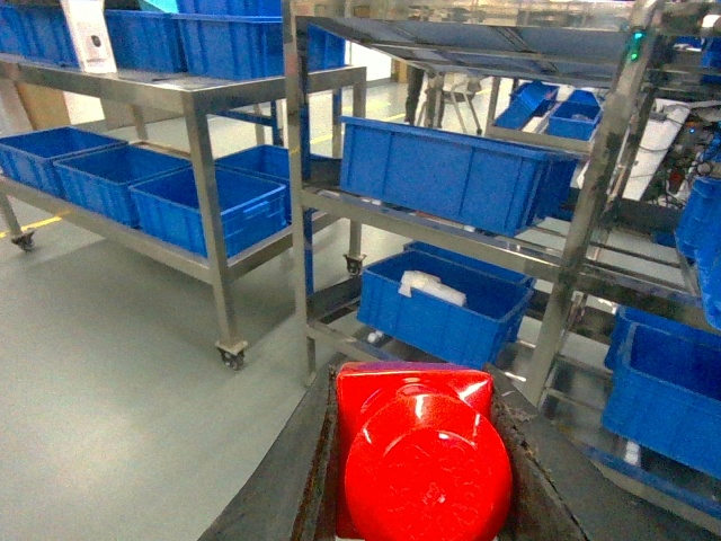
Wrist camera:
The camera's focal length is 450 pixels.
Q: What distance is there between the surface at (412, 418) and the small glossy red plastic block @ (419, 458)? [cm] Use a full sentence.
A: The direct distance between the surface at (412, 418) and the small glossy red plastic block @ (419, 458) works out to 0.7 centimetres.
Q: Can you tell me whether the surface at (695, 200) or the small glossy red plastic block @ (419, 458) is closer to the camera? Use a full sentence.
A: The nearer to the camera, of the surface at (695, 200) and the small glossy red plastic block @ (419, 458), is the small glossy red plastic block @ (419, 458).
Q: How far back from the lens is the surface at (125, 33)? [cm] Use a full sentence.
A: The surface at (125, 33) is at a depth of 148.1 centimetres.
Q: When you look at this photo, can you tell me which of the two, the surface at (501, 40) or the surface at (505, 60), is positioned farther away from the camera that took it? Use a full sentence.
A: From the camera's viewpoint, the farther of the surface at (501, 40) and the surface at (505, 60) is the surface at (505, 60).
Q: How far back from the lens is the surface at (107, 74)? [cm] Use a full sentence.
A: The distance between the lens and the surface at (107, 74) is 134.5 centimetres.
